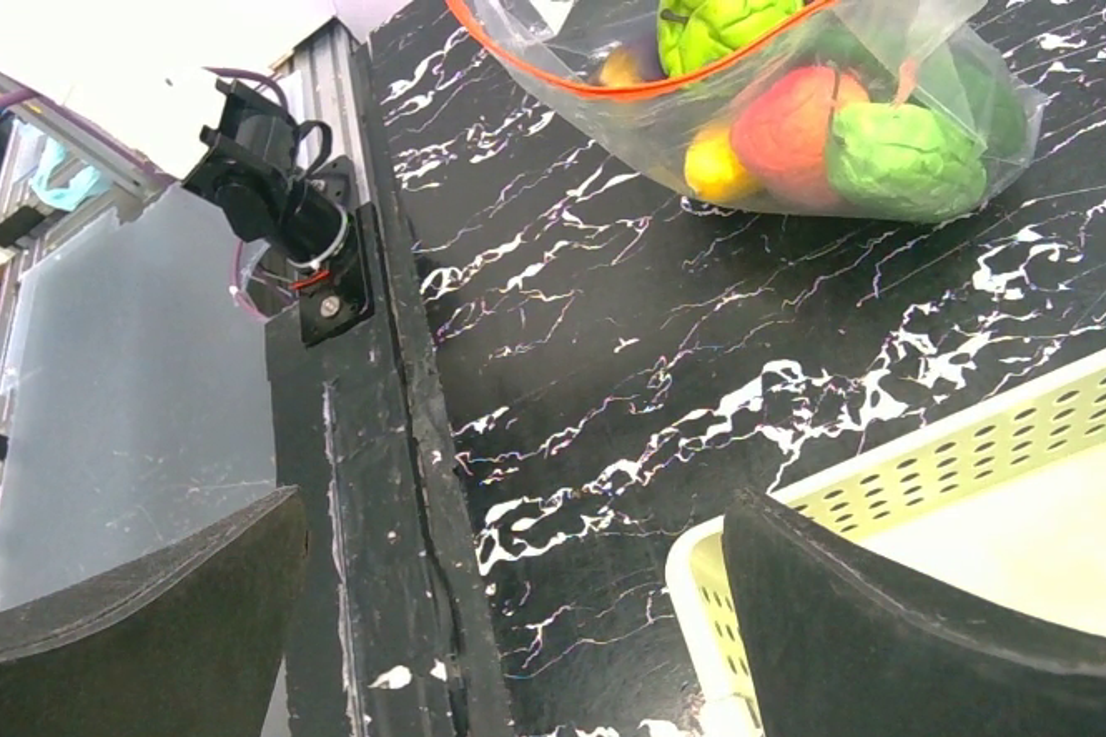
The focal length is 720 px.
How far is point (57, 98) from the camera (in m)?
0.456
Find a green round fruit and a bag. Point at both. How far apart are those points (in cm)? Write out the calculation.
Green round fruit: pixel (907, 170), depth ≈ 30.9 cm
Bag: pixel (829, 107), depth ≈ 30.8 cm
Difference across the image ≈ 4.4 cm
Depth difference = 30.9 - 30.8 = 0.1 cm
Distance = sqrt(difference across the image^2 + depth difference^2) = sqrt(4.4^2 + 0.1^2) = 4.4 cm
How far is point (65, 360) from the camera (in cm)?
79.5
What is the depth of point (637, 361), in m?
0.440
